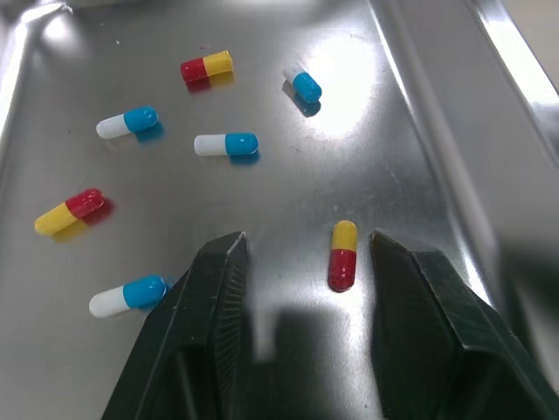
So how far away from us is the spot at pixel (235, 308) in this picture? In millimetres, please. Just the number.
82
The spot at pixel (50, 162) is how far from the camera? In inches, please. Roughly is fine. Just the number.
5
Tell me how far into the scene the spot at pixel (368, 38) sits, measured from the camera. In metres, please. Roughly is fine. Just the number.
0.14
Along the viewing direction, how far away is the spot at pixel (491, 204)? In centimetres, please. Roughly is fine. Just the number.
9
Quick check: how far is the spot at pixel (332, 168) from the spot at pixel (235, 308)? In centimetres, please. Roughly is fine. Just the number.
6
